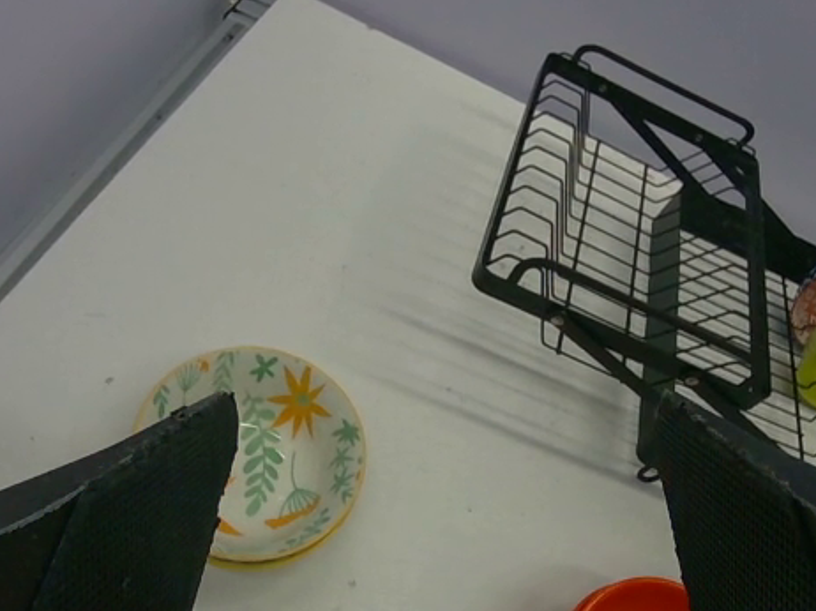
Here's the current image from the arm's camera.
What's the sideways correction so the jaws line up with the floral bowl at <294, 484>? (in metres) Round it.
Left by 0.10 m
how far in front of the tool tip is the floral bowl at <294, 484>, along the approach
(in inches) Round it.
5 in
